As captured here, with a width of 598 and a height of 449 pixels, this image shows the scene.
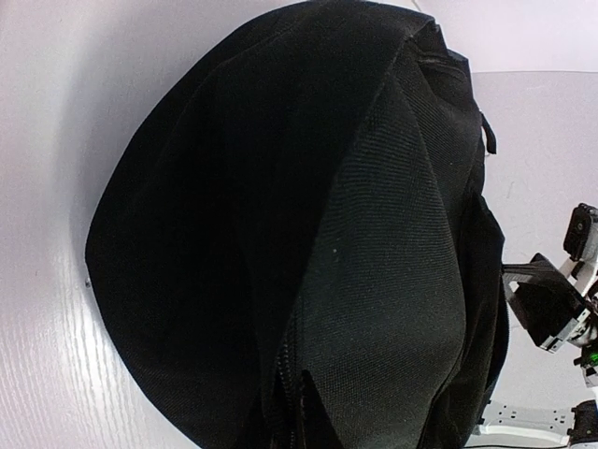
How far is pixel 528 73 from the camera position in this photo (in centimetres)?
58.4

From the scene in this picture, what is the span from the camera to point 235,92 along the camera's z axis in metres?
0.102

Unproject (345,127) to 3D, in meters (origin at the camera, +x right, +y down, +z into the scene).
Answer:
(0.015, -0.025, 0.083)

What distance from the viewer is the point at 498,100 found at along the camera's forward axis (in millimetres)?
647

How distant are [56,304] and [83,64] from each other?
0.111m

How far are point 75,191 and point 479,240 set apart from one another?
0.278 meters

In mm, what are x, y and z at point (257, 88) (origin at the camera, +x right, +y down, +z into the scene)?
(-11, -43, 98)

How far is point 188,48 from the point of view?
6.02 inches

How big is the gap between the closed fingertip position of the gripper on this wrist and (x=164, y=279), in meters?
0.066

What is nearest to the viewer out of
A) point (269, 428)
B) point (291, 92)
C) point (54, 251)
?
point (269, 428)

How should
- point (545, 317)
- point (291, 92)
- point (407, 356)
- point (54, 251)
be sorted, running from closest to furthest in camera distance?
point (291, 92) < point (54, 251) < point (407, 356) < point (545, 317)

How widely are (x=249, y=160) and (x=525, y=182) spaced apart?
2.528 feet

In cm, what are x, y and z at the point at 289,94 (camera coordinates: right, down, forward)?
(-0.1, -3.8, 9.3)

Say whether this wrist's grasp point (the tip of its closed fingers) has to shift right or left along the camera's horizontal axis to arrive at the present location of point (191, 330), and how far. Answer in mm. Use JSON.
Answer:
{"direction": "left", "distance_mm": 41}

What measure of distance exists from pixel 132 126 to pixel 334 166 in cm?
10.8

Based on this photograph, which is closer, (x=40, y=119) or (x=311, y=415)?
(x=311, y=415)

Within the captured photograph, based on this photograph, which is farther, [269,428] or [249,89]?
[249,89]

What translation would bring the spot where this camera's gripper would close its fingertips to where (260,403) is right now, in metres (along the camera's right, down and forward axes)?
(-0.008, -0.005, -0.022)

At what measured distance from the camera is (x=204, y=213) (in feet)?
0.403

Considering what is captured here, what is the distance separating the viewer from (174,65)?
0.149 m

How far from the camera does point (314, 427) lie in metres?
0.061

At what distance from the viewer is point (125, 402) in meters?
0.139

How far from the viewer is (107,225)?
119 mm

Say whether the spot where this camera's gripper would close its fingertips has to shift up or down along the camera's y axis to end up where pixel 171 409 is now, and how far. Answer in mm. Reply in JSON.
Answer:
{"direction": "down", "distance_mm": 36}

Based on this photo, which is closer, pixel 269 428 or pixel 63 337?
pixel 269 428

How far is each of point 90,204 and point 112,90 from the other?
5.5 centimetres

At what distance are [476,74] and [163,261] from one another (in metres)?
0.870
